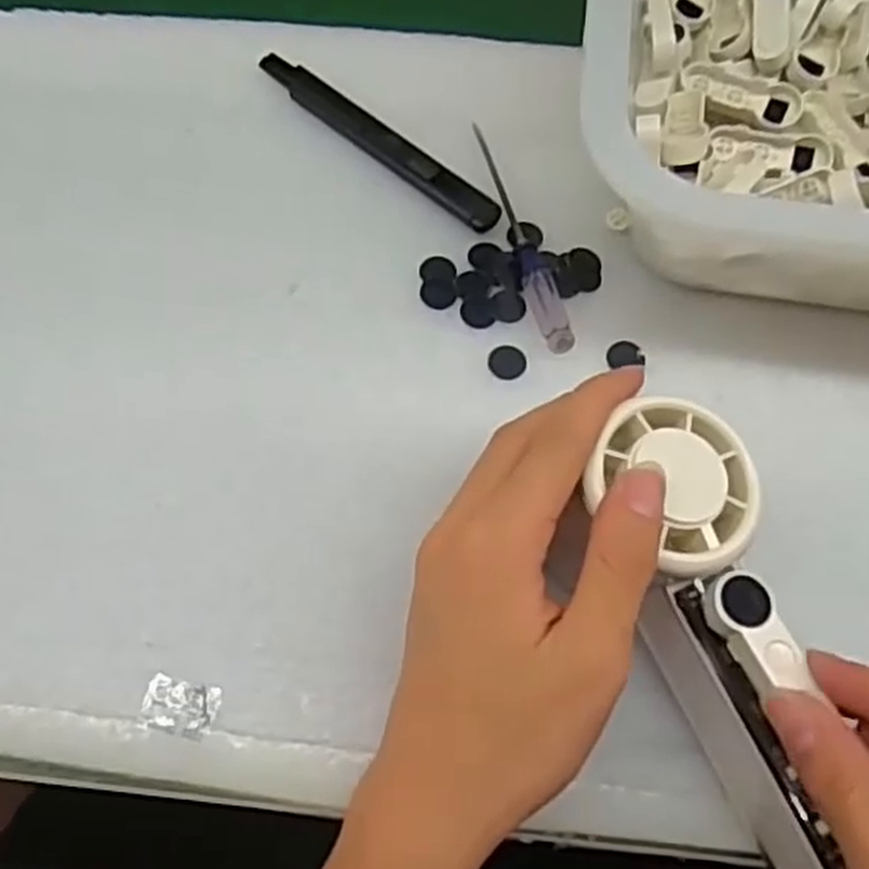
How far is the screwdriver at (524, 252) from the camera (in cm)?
36.3
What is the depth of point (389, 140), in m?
0.380
